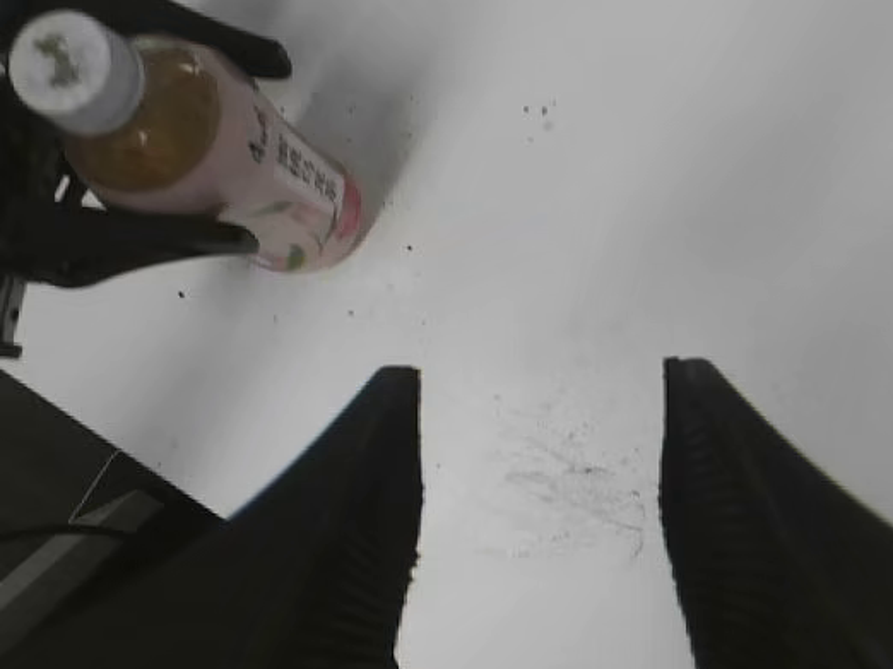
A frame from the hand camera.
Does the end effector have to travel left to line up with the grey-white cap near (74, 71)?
Yes.
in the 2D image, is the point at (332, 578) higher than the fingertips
No.
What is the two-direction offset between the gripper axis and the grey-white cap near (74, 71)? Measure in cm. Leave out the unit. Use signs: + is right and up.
[-12.5, 2.3]
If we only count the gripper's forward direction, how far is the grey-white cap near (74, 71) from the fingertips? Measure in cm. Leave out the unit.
13.5
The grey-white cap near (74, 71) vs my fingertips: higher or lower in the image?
Higher.
